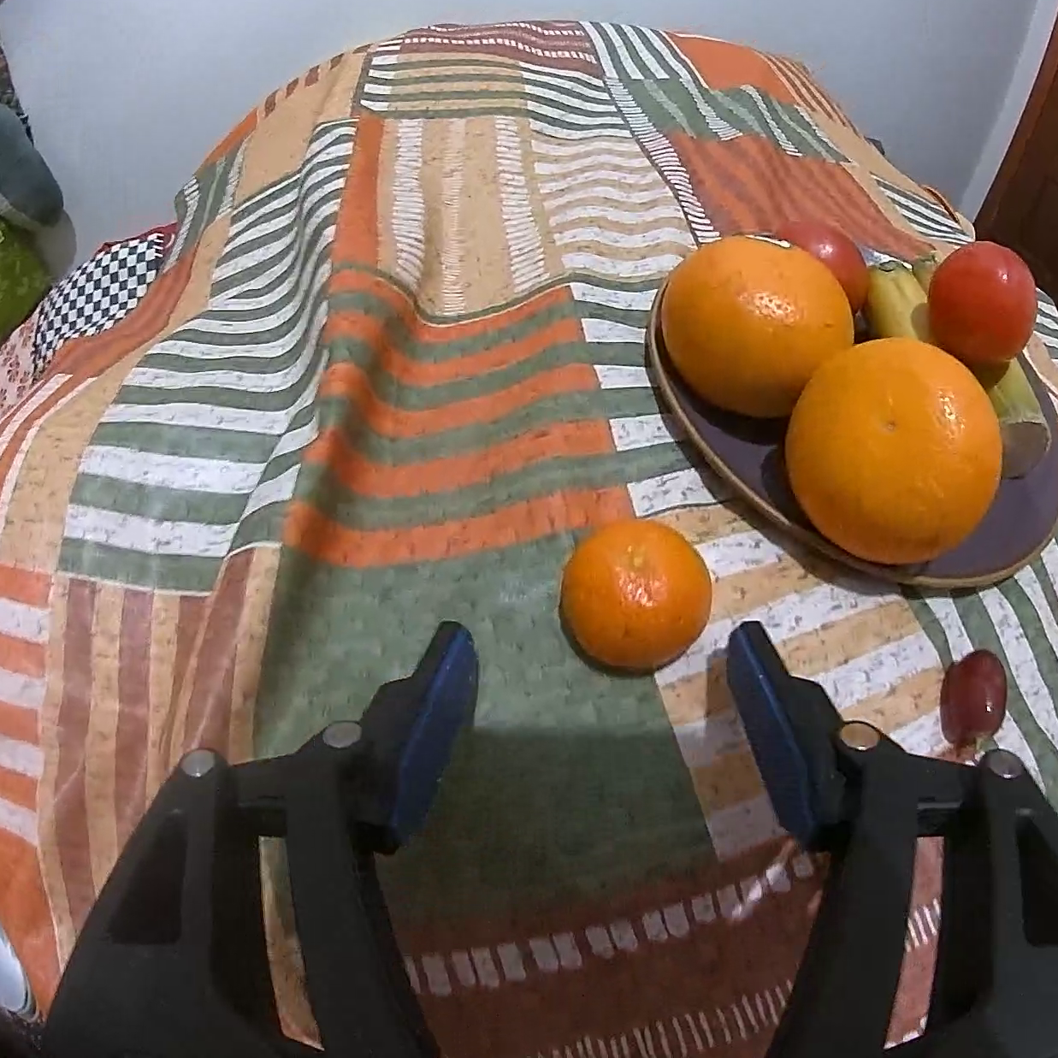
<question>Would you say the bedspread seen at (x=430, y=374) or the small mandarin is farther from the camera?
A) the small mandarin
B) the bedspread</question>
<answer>B)</answer>
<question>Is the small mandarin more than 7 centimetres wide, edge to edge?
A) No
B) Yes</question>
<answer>A)</answer>
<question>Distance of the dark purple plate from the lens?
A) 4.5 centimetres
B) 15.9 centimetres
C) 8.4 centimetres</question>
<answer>B)</answer>
